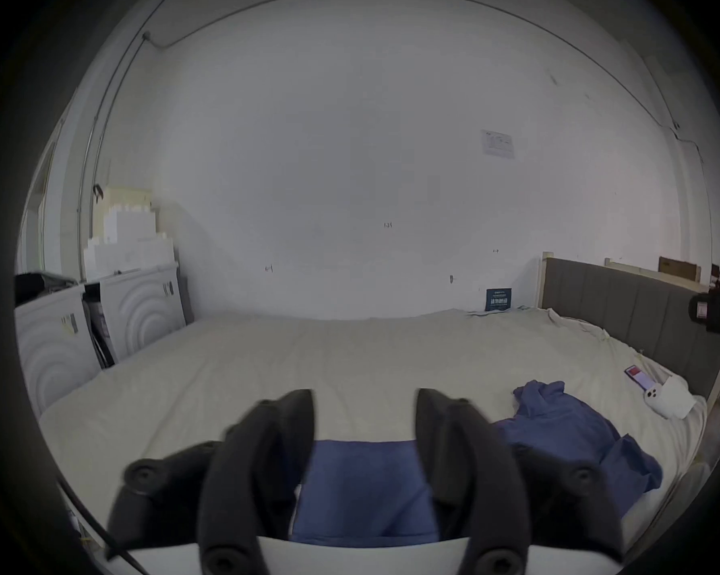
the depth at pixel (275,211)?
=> Its depth is about 44.0 in.
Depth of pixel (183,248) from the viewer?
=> Its depth is about 46.2 in.
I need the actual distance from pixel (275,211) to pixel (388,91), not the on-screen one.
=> I get 36.5 in.
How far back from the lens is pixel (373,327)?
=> 38.6 in from the camera.
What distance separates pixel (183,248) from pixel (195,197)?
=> That's roughly 13.3 in.
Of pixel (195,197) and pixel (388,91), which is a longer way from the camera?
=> The farther one is pixel (195,197).
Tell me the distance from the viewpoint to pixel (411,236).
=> Roughly 44.0 in from the viewpoint.
